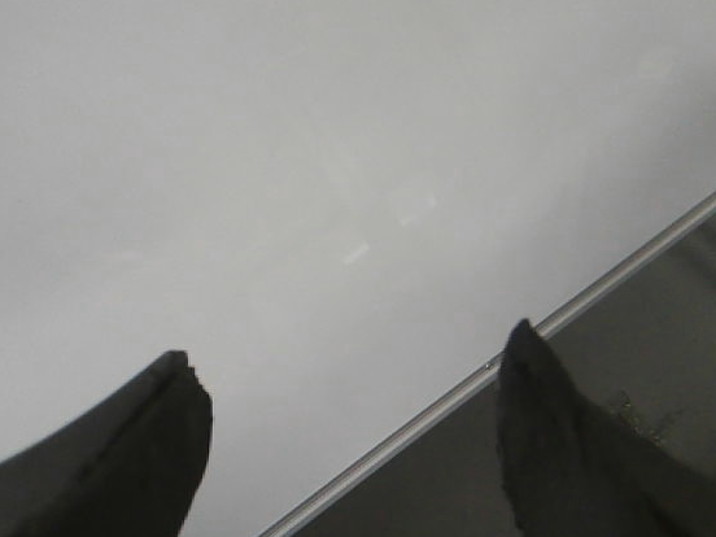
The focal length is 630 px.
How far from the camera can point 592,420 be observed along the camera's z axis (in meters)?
0.088

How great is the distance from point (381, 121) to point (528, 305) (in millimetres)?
189

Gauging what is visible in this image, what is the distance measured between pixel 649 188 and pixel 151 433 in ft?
1.419

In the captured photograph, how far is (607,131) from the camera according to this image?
1.328 feet

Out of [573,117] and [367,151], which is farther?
[573,117]

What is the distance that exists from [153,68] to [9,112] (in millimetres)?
58

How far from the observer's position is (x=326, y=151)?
0.318 m

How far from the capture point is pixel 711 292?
114.9 centimetres

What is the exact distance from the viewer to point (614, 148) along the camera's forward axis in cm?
41.4

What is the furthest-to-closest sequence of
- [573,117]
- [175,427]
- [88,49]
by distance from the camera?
[573,117], [88,49], [175,427]

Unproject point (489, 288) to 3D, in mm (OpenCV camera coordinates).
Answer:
(87, 13, 420)

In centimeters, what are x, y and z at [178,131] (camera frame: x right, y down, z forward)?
(-8.0, -6.1, 28.1)

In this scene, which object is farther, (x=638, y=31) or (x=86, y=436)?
(x=638, y=31)

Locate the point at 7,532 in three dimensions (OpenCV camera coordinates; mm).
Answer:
(-35, 26, 64)

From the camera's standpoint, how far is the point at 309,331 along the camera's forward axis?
36.5 cm

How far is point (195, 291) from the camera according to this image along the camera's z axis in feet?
1.050

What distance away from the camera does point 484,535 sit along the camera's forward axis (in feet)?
3.395

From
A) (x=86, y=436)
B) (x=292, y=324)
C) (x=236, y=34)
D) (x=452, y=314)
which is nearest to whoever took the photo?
(x=86, y=436)

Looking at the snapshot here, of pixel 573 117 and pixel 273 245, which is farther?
pixel 573 117

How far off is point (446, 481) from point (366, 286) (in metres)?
0.796

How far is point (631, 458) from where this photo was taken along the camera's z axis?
80mm

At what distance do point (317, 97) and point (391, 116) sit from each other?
0.144 ft

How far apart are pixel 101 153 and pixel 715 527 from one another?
0.857 ft
